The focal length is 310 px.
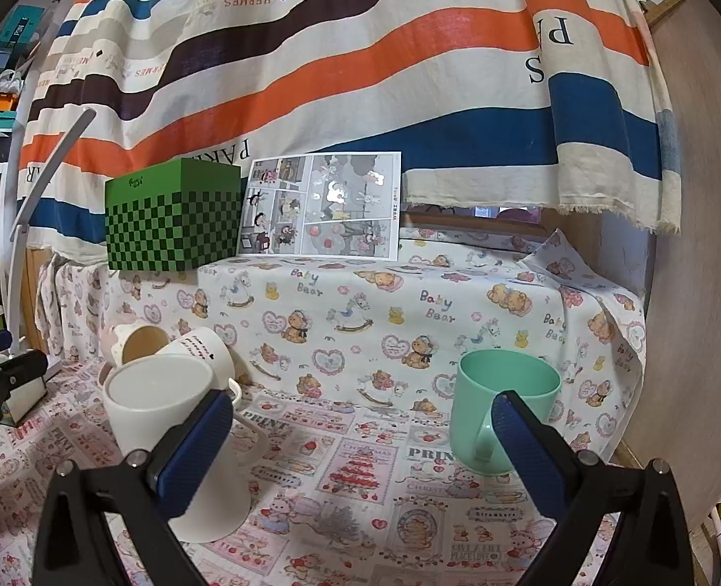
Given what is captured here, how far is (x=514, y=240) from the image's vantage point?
0.38 metres

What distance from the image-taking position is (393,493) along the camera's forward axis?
200 millimetres

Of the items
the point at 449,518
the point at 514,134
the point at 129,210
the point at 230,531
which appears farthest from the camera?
the point at 129,210

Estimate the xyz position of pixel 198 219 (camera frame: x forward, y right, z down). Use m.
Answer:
(0.327, -0.195, -0.090)

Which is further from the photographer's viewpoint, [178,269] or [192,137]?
[192,137]

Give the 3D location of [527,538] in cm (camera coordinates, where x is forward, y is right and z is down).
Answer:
(13.9, 11.8, 17.2)

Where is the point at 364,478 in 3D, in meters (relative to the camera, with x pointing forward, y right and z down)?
(0.215, 0.003, 0.150)

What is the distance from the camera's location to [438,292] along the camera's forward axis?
282mm

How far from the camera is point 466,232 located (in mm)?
390

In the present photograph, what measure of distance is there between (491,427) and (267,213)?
0.38m

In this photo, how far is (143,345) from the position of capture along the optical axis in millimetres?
303

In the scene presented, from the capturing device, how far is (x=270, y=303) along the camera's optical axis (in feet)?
1.05

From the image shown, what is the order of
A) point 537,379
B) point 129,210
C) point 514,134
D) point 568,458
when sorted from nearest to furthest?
point 568,458 → point 537,379 → point 514,134 → point 129,210

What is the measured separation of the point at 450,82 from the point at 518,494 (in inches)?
16.08

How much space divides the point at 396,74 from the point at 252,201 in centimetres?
27.1

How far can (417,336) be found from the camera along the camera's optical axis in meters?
0.30

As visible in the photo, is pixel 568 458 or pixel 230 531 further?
pixel 230 531

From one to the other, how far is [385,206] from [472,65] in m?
0.22

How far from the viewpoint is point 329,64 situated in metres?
0.35

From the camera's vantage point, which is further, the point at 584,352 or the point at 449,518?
the point at 584,352

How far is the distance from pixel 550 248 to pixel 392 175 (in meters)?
0.23

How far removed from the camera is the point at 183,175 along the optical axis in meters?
0.29

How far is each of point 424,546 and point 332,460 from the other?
0.371 feet
